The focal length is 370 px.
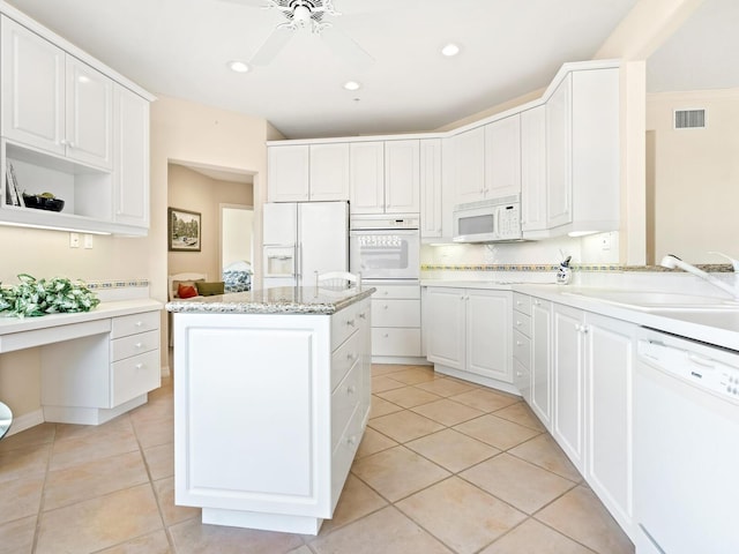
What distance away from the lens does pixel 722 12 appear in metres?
2.29

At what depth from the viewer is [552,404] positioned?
2057 millimetres

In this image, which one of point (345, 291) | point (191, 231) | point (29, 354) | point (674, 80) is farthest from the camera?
point (191, 231)

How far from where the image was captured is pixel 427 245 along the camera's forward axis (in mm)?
4277

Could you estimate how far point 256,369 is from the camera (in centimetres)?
141

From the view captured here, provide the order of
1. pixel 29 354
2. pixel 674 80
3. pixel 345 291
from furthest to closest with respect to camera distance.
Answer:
pixel 674 80, pixel 29 354, pixel 345 291

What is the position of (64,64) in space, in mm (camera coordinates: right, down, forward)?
(-1902, -1327, 2301)

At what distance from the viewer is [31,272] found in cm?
243

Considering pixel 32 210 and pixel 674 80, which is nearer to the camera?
pixel 32 210

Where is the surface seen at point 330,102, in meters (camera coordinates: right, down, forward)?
(-0.39, -1.77, 3.75)

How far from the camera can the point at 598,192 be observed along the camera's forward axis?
2.53 metres

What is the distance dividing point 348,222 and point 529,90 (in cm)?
218

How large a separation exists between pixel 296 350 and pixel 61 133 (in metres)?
2.22

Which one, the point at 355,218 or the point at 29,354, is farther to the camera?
the point at 355,218

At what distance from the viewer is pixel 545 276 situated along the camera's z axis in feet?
11.5

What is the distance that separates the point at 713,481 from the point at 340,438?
3.81 feet

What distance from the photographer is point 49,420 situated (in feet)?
8.37

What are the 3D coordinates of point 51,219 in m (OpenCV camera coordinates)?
(-1.94, -0.35, 2.26)

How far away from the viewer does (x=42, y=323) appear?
197cm

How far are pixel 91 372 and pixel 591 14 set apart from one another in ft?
13.2

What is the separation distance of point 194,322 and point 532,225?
281cm

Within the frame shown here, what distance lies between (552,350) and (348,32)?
98.8 inches
